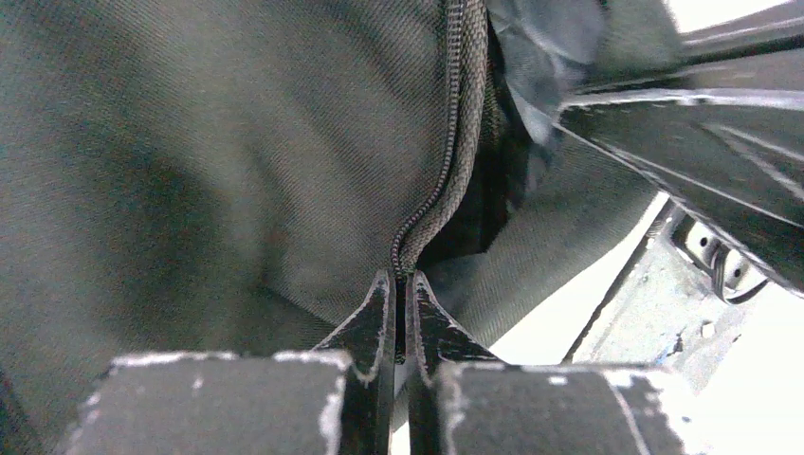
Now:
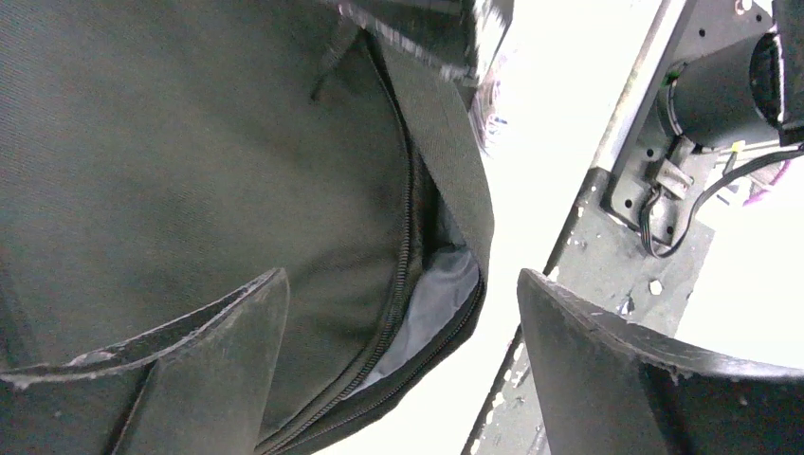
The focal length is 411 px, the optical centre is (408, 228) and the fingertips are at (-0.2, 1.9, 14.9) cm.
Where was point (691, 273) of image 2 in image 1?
[743, 318]
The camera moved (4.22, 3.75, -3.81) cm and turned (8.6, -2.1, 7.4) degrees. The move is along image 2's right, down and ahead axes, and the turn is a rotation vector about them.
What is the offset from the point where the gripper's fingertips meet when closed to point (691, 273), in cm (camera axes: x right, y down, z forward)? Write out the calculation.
Match in image 1: (743, 318)
Lens distortion: small
Without the rotation = (743, 318) rotated by (-8.6, 2.1, -7.4) degrees = (796, 340)
Parallax in x = 796 − 691 = 105 px
Pixels from centre = 796 − 408 = 388 px
Depth = (focal length × move right − pixels from centre × move ahead) ÷ parallax = (411 × 4.22 − 388 × (-3.81)) ÷ 105 = (1734.42 − (-1478.28)) ÷ 105 = 3212.7 ÷ 105 = 30.6 cm
Right of the camera ≈ 21.3 cm
Down from the camera ≈ 3.4 cm
Offset = (right, down, depth) − fingertips = (21.3, 3.4, 30.6) − (-0.2, 1.9, 14.9) = (21.5, 1.5, 15.7) cm
Is that point where the fingertips would close? no
